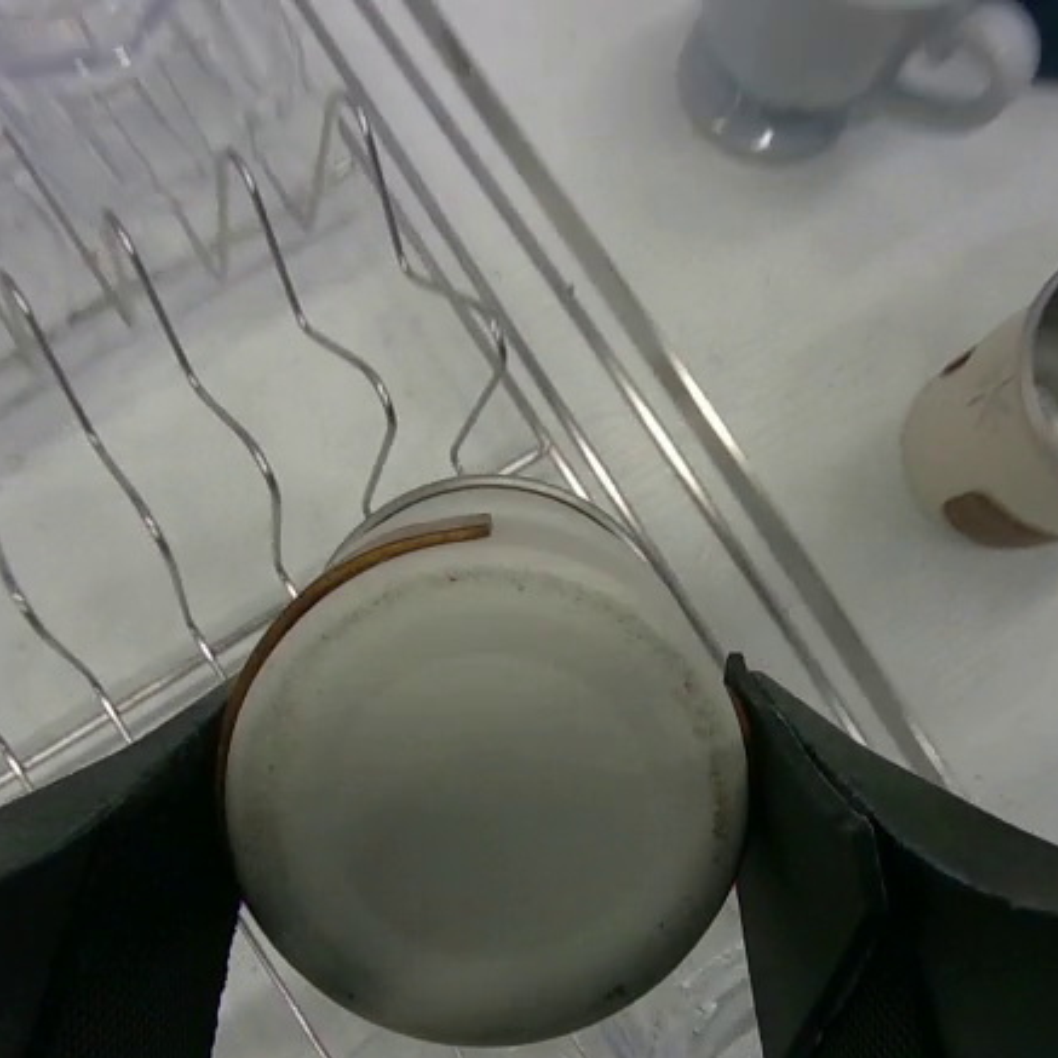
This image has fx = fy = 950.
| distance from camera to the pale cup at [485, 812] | 109 millimetres |
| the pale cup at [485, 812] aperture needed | 62 millimetres |
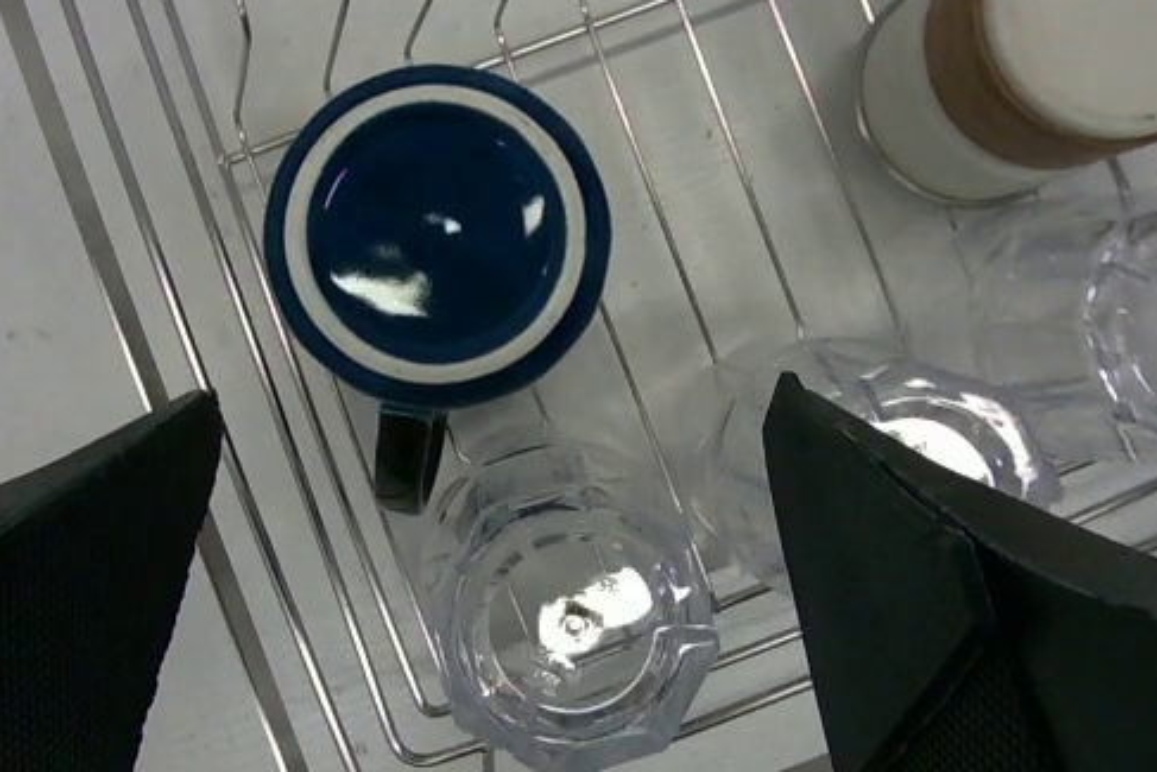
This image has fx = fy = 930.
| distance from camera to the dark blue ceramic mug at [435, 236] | 214 millimetres |
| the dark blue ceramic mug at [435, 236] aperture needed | 79 millimetres |
